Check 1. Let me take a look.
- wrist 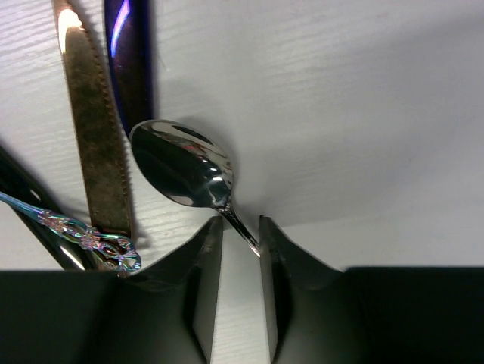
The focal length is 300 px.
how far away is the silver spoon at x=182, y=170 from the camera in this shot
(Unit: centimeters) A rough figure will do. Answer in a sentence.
The estimated depth of the silver spoon at x=182, y=170 from the camera is 12 cm.
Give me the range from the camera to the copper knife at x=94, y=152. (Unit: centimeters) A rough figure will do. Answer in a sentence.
In camera coordinates, the copper knife at x=94, y=152 has a depth of 13 cm.
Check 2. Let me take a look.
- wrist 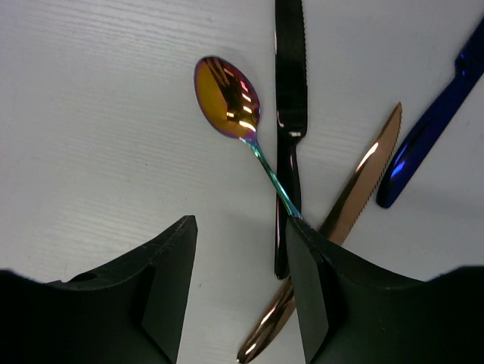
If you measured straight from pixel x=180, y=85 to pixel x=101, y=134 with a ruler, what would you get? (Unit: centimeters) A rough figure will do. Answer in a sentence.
The 3D distance between pixel x=180, y=85 and pixel x=101, y=134 comes to 6 cm.
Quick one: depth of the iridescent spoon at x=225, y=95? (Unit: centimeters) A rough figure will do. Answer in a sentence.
In this image, the depth of the iridescent spoon at x=225, y=95 is roughly 17 cm.
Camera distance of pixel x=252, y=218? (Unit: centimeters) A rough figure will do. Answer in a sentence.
Pixel x=252, y=218 lies at roughly 21 cm from the camera.
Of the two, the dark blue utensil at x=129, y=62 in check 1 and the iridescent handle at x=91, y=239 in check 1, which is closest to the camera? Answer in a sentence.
Of the dark blue utensil at x=129, y=62 in check 1 and the iridescent handle at x=91, y=239 in check 1, the lower depth value goes to the dark blue utensil.
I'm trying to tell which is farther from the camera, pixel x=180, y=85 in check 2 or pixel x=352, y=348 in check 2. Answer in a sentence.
Looking at pixel x=180, y=85 in check 2 and pixel x=352, y=348 in check 2, the one further back is pixel x=180, y=85 in check 2.
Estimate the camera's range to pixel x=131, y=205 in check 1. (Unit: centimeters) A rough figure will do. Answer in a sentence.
The camera sees pixel x=131, y=205 in check 1 at a depth of 14 cm.
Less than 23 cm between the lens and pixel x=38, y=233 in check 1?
yep
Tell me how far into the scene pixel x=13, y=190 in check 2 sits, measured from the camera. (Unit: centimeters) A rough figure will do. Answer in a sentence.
Pixel x=13, y=190 in check 2 sits 21 cm from the camera.
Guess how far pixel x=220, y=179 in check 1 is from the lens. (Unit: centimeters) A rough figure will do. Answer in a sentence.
The depth of pixel x=220, y=179 in check 1 is 12 cm.
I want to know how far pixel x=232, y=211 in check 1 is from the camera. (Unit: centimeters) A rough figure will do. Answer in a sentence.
From the look of it, pixel x=232, y=211 in check 1 is 14 cm from the camera.
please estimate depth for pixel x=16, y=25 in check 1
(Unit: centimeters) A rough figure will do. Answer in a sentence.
The camera is separated from pixel x=16, y=25 in check 1 by 11 cm.
